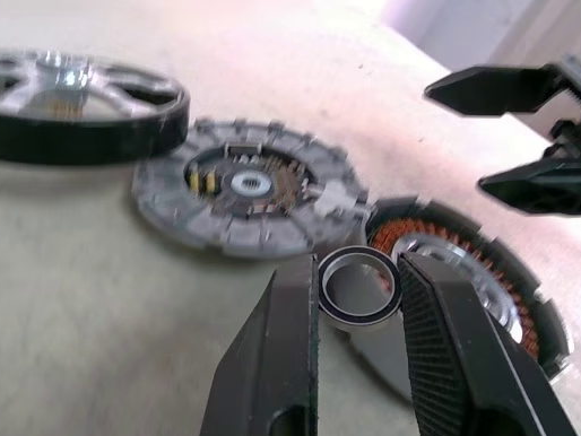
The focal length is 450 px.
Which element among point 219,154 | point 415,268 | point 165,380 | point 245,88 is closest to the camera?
point 415,268

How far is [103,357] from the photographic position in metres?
0.117

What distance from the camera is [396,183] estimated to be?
0.899ft

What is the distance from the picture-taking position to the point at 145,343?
12.5 centimetres

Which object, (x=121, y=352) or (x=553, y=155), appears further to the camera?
(x=553, y=155)

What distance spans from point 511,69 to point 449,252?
121 millimetres

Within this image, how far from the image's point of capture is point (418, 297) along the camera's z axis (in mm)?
82

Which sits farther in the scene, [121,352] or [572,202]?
[572,202]

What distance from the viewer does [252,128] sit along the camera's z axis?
0.217m

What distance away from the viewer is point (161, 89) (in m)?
0.178

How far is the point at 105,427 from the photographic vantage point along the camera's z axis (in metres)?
0.105

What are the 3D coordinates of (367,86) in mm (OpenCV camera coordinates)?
(67, -114, 388)

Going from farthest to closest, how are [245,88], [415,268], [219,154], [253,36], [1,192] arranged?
[253,36], [245,88], [219,154], [1,192], [415,268]

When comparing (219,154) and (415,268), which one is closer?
(415,268)

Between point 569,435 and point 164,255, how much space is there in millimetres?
125

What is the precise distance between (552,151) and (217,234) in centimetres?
18.0

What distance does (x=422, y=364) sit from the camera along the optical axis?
0.078 m

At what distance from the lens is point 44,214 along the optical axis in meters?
0.145

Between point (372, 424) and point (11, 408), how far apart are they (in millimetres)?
95

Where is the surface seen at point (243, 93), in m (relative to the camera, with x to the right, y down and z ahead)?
(-0.029, -0.077, 0.280)

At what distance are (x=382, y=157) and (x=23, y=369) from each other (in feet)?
0.777

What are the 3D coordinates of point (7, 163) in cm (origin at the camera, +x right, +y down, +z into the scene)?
(-7.9, -1.5, 12.7)
